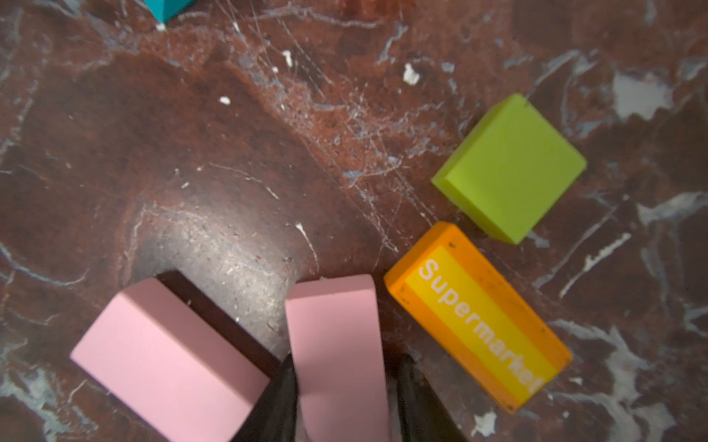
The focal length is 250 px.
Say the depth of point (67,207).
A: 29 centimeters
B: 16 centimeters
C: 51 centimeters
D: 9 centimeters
D
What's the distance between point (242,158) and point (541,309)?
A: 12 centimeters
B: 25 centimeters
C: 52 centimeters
A
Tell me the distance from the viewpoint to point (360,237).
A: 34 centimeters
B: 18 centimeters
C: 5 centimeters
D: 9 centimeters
D
